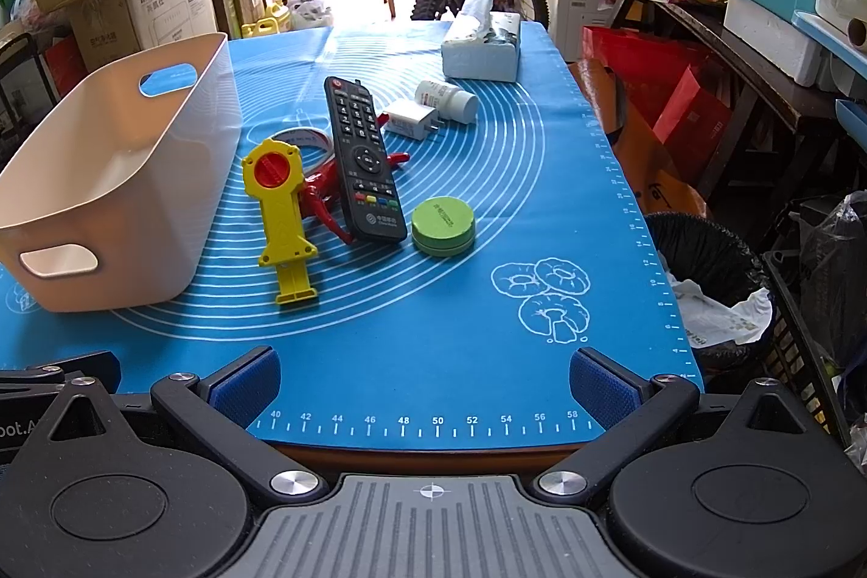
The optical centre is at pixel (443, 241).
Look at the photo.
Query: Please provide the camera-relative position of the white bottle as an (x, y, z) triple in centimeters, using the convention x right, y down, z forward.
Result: (1.4, -14.5, 43.5)
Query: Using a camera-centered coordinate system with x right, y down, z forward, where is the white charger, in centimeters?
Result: (-2.0, -12.3, 42.4)
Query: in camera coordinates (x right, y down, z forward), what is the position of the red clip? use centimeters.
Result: (-8.2, -4.3, 34.1)
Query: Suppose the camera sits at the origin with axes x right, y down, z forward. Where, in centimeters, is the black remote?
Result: (-5.2, -6.6, 34.2)
